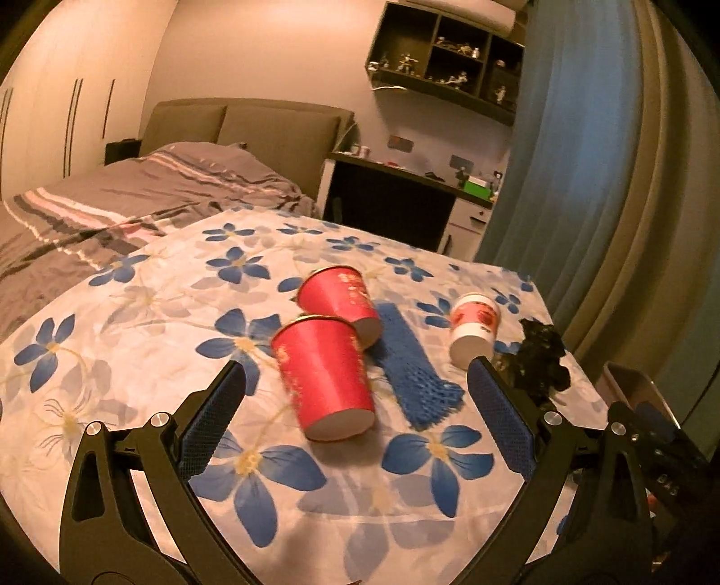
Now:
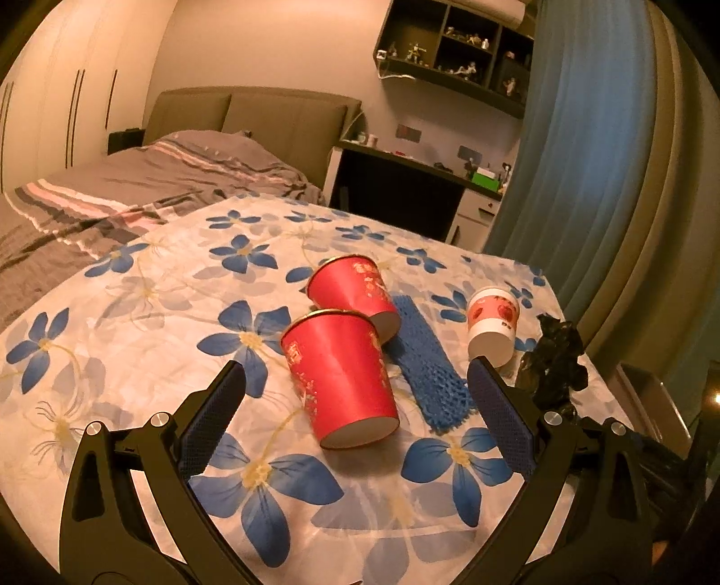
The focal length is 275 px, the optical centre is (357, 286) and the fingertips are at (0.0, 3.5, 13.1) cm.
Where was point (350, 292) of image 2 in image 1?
[335, 300]
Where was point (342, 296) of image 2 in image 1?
[327, 304]
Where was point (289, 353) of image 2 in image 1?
[278, 355]
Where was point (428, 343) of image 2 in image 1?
[410, 346]
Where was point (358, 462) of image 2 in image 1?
[341, 454]
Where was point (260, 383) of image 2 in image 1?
[253, 383]
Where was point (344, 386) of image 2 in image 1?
[326, 384]
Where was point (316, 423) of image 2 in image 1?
[301, 416]
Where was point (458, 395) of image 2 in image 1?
[437, 394]
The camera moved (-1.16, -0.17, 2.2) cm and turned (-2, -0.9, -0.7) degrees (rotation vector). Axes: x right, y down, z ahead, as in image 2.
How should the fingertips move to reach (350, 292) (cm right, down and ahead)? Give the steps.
Match in image 1: (335, 300)
Lens distortion: small
With the camera's turn undone = (335, 300) rotated by (2, 0.9, 0.7) degrees = (339, 290)
Disparity in x = 339 - 350 = -11 px
Pixels from centre = 339 - 357 = -18 px
Depth = (focal length · move right - pixels from centre · move ahead) / disparity = (275 · (-1.16) - (-18) · 2.2) / (-11) = (-319 - (-39.6)) / (-11) = -279.4 / (-11) = 25.4 cm
Right of the camera = (x - centre x) · depth / focal length = (350 - 357) · 25.4 / 275 = -0.6 cm
Down from the camera = (y - centre y) · depth / focal length = (292 - 286) · 25.4 / 275 = 0.6 cm
Offset = (right, down, depth) - fingertips = (-0.6, 0.6, 25.4) - (0.0, 3.5, 13.1) = (-0.6, -2.9, 12.3) cm
Would closing now pinch that exact spot? no
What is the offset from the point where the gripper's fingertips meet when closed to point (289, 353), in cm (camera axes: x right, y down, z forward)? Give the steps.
Match in image 1: (278, 355)
Lens distortion: small
With the camera's turn undone = (278, 355) rotated by (2, 0.9, 0.7) degrees = (283, 344)
Disparity in y = 344 - 353 = -9 px, too small to triangulate
Estimated depth ≈ 18.5 cm
Right of the camera ≈ -4.8 cm
Down from the camera ≈ 4.7 cm
Offset = (right, down, depth) - fingertips = (-4.8, 4.7, 18.5) - (0.0, 3.5, 13.1) = (-4.8, 1.2, 5.4) cm
Would closing now pinch that exact spot? no
